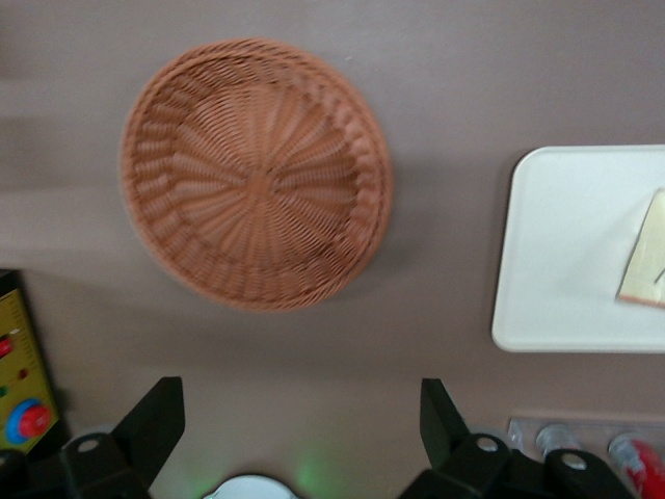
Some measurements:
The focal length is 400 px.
Prompt: If you measured straight from point [277, 178] to point [379, 134] with a ruler, what would you get (inches)? Digits only.
Response: 5.3

Prompt: i need the depth for point [277, 178]
Measure in inches. Digits only.
Response: 18.5

Prompt: How far is point [127, 134] from me, looking through this camera (inches)? Digits only.
Response: 16.6

Prompt: the camera and point [379, 134] less than 7 in apart?
Response: no

